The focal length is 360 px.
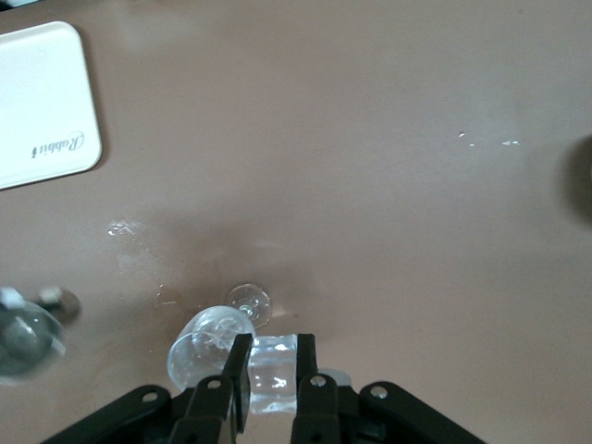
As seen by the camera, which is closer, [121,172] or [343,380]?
[343,380]

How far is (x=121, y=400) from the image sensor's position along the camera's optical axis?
0.108m

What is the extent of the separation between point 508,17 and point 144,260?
601 mm

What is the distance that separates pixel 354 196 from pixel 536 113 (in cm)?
26.3

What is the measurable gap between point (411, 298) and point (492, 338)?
12.1cm

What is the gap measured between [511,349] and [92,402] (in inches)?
24.08

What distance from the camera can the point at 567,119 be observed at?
0.466m

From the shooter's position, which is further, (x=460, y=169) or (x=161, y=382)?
(x=161, y=382)

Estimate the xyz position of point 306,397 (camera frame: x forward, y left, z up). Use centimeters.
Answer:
(10.9, -0.3, -5.3)

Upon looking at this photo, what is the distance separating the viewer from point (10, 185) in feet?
1.753

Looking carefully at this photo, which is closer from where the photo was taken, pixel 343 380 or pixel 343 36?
pixel 343 380

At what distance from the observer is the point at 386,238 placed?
49.1 centimetres

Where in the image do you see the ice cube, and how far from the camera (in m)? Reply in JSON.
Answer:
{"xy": [274, 372], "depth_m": 0.150}

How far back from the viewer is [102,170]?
20.64 inches

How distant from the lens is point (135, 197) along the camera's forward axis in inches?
20.50

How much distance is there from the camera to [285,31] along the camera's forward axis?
495 mm

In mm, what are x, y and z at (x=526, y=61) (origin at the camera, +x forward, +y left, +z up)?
(468, -302, 214)

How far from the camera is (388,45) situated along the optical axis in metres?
0.483
